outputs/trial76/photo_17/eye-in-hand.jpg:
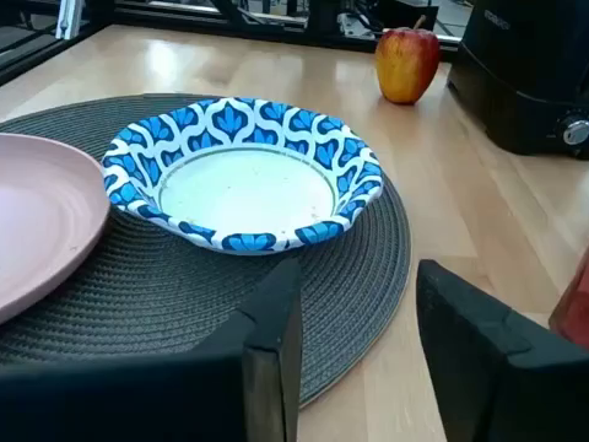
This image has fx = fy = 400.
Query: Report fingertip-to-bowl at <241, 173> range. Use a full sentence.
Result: The gap from the gripper tips to the bowl at <241, 173> is around 8.4 inches.
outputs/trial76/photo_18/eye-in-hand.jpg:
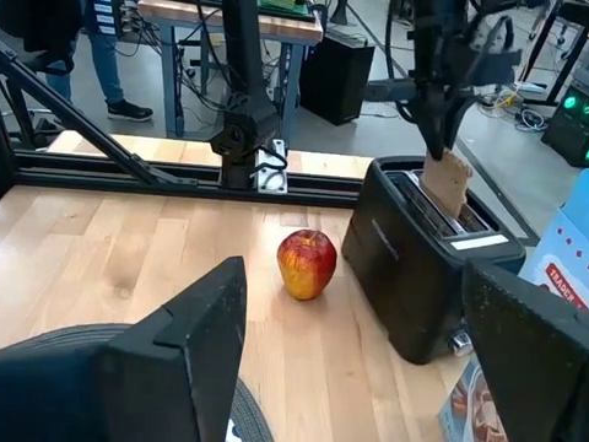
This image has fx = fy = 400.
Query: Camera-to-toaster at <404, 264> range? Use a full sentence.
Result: The distance between the lens and the toaster at <404, 264> is 18.7 inches.
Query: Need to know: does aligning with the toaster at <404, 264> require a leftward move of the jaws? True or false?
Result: false
